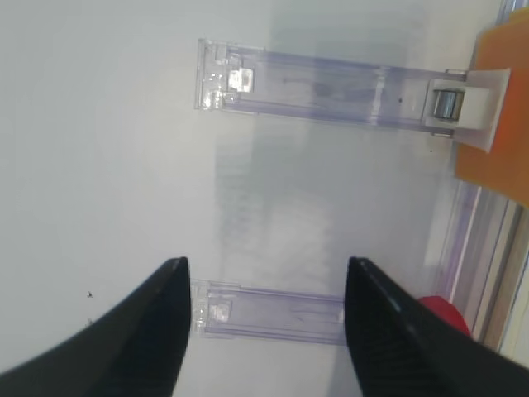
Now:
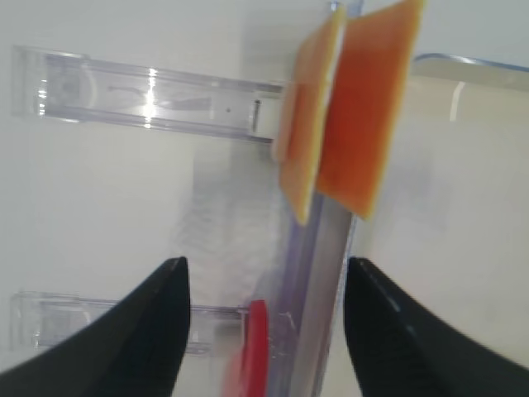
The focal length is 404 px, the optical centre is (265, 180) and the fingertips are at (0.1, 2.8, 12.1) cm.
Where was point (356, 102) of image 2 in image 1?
out of view
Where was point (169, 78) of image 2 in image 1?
[343, 68]
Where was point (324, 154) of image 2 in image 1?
out of view
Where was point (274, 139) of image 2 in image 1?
[481, 129]
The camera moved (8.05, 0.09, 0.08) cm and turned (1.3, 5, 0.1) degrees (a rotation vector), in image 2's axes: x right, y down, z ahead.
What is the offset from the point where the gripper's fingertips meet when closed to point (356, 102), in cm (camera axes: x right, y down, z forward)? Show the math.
Same point in image 1: out of view, so can't triangulate
Estimated depth ≈ 17.8 cm
Right of the camera = (x - centre x) × depth / focal length = (356 - 265) × 17.8 / 404 = 4.0 cm
Down from the camera = (y - centre y) × depth / focal length = (102 - 180) × 17.8 / 404 = -3.4 cm
Offset = (right, down, depth) - fingertips = (4.0, -3.4, 17.8) - (0.1, 2.8, 12.1) = (3.9, -6.2, 5.7) cm
Between the fingers? no
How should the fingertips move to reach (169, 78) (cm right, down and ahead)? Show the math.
Same point in image 1: (343, 68)
Lens distortion: small
Corrected for the turn = (343, 68) rotated by (-1.3, -5, -0.1) degrees = (306, 79)
Parallax in x = 306 - 169 = 137 px
Pixels from centre = 306 - 265 = 41 px
Depth = (focal length × move right - pixels from centre × move ahead) / parallax = (404 × 8.05 - 41 × 0.08) / 137 = (3252.2 - 3.28) / 137 = 3248.92 / 137 = 23.7 cm
Right of the camera = (x - centre x) × depth / focal length = (169 - 265) × 23.7 / 404 = -5.6 cm
Down from the camera = (y - centre y) × depth / focal length = (78 - 180) × 23.7 / 404 = -6.0 cm
Offset = (right, down, depth) - fingertips = (-5.6, -6.0, 23.7) - (0.1, 2.8, 12.1) = (-5.7, -8.8, 11.6) cm
Between the fingers? no
